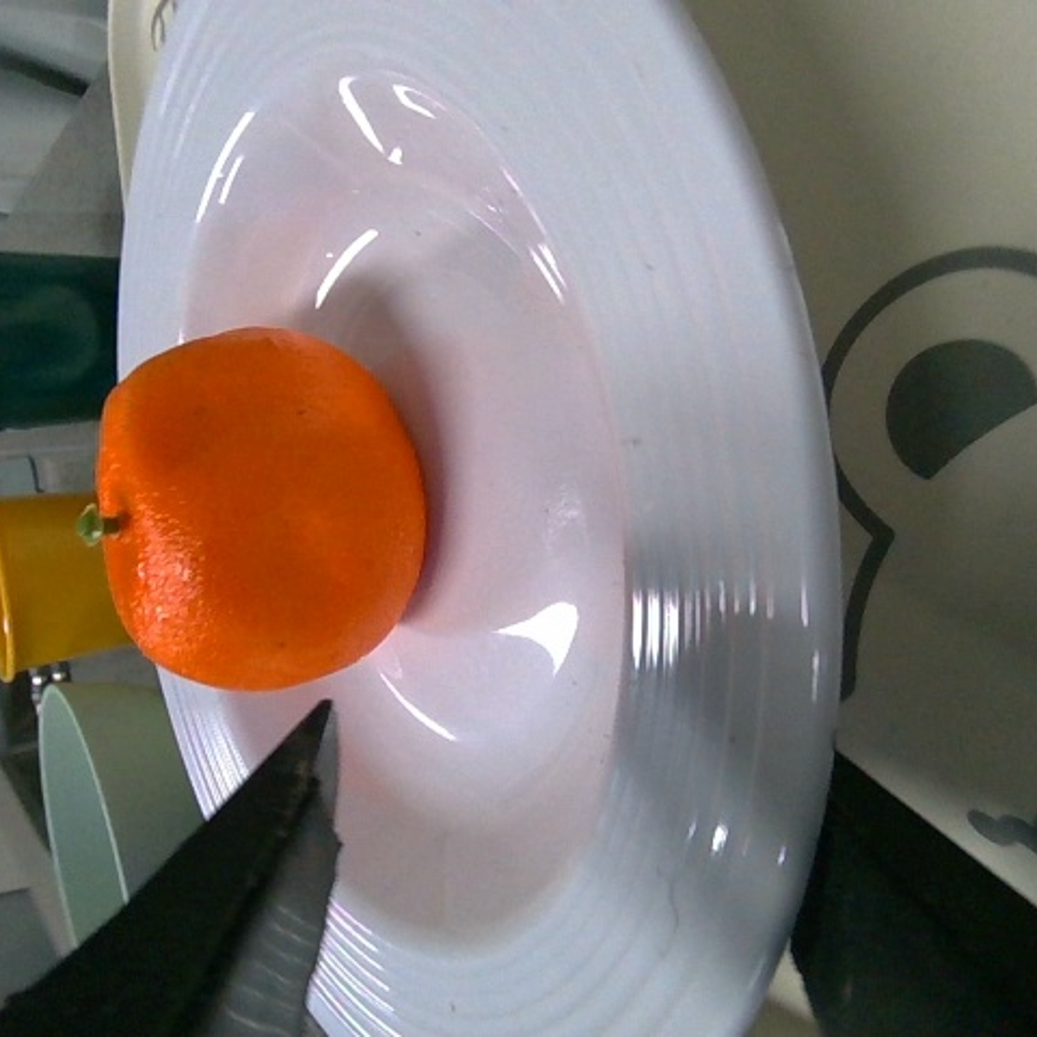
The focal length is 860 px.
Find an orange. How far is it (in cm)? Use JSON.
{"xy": [262, 502], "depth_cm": 15.3}
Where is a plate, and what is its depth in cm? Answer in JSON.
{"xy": [651, 739], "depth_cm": 9.7}
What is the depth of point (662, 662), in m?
0.094
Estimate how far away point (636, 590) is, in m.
0.096
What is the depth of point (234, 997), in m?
0.065
